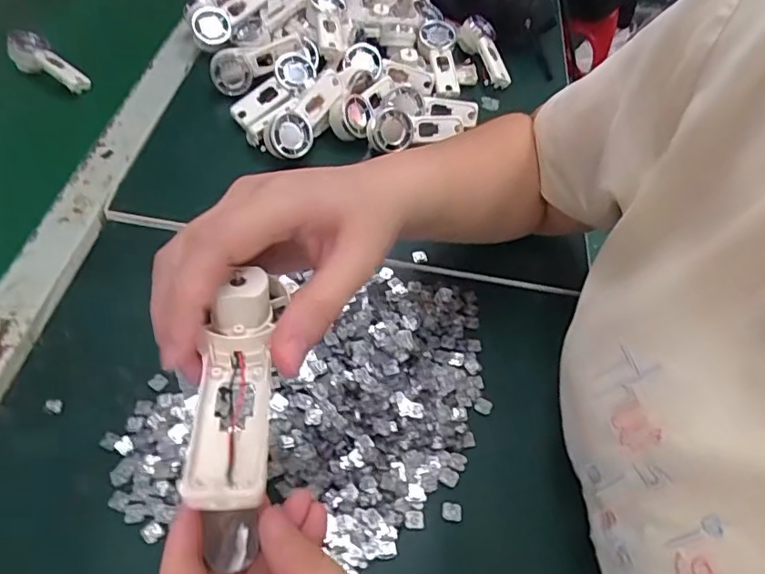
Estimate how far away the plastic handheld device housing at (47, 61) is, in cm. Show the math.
Opposite edges: (7, 34), (90, 90)
Physical size ≈ 10.1 cm
Size in pixels = √((90 - 7)² + (90 - 34)²) = 100 px
Focal length ≈ 550 px
Distance = focal length · physical size / size in pixels = 550 · 10.1 / 100 = 55.5 cm
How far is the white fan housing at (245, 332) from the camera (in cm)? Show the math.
Opposite edges: (248, 267), (219, 511)
Physical size ≈ 8.5 cm
Size in pixels = √((248 - 219)² + (511 - 267)²) = 246 px
Distance = focal length · physical size / size in pixels = 550 · 8.5 / 246 = 19.0 cm
